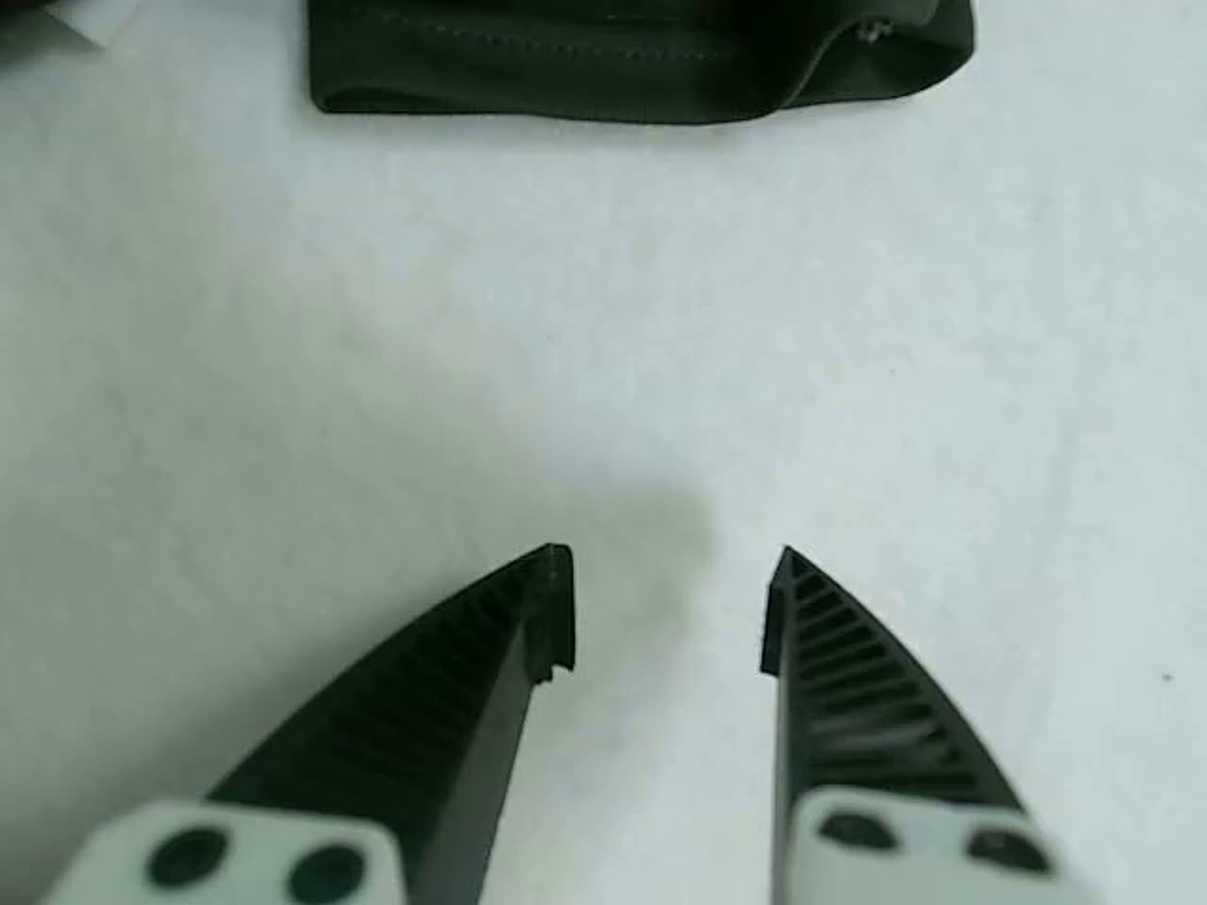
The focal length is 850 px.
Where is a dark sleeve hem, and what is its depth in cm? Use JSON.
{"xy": [642, 57], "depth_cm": 13.7}
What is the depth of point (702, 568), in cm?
13.8
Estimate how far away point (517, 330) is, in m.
0.136
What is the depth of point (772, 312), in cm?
14.3
